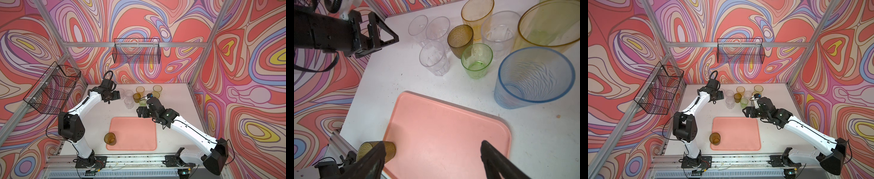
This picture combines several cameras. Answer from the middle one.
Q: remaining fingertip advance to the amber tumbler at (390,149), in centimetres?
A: 16 cm more.
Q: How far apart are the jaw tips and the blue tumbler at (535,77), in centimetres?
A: It measures 24 cm.
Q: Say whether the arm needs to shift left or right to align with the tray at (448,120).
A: Hmm, right.
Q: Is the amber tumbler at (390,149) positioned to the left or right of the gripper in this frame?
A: Left, that's it.
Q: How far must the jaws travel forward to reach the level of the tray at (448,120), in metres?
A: 0.17 m.
